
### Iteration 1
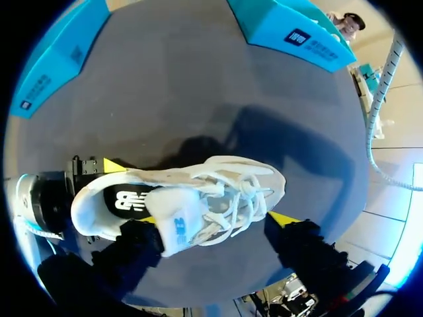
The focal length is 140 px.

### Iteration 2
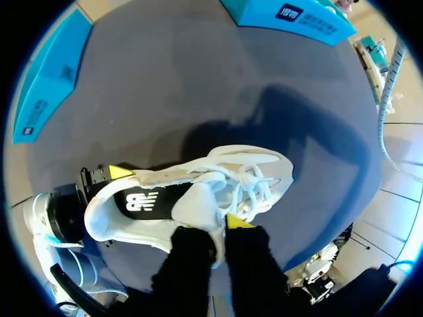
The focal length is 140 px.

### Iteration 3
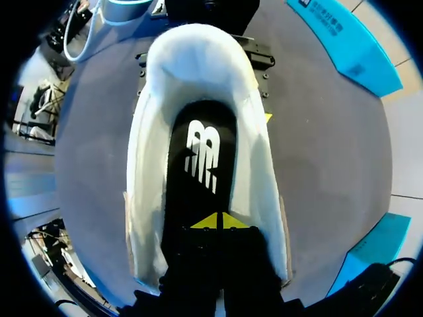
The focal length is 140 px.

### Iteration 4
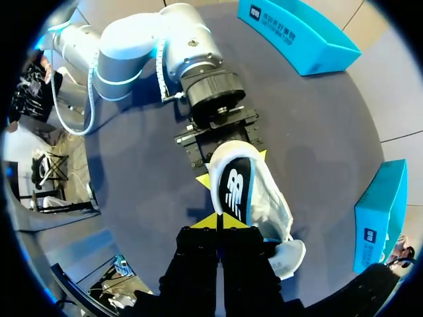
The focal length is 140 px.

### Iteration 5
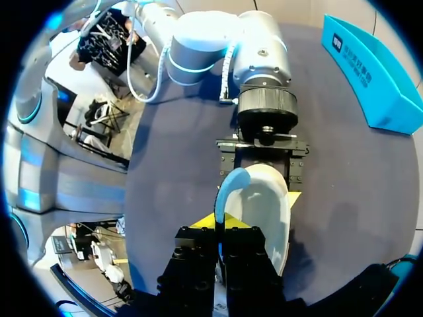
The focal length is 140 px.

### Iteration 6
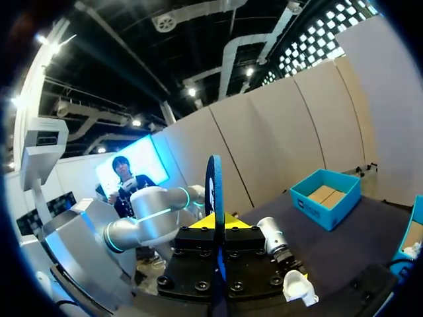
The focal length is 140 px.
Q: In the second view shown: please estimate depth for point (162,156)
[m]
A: Point (162,156) appears at a camera distance of 0.205 metres.
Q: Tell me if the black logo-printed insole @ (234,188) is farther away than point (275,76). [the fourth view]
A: No.
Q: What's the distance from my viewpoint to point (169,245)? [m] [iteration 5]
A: The scene depth at point (169,245) is 0.250 metres.
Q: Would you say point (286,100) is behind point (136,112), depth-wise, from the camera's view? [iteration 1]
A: Yes.
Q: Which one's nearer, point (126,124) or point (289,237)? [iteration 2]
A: For point (126,124) versus point (289,237), closer to the camera is point (126,124).
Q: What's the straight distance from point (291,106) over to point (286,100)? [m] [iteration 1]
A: Going straight from point (291,106) to point (286,100) covers 0.016 metres.
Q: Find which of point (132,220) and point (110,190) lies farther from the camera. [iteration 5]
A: Between point (132,220) and point (110,190), the more distant from the lens is point (110,190).
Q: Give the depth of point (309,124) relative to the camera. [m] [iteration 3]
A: The photo places point (309,124) at a depth of 0.161 metres.
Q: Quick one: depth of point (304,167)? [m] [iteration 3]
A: Along the camera's viewing axis, point (304,167) is 0.159 metres out.
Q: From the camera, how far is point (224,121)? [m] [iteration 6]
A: The camera is separated from point (224,121) by 1.930 metres.
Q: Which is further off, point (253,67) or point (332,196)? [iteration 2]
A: Of point (253,67) and point (332,196), the more distant from the viewpoint is point (332,196).
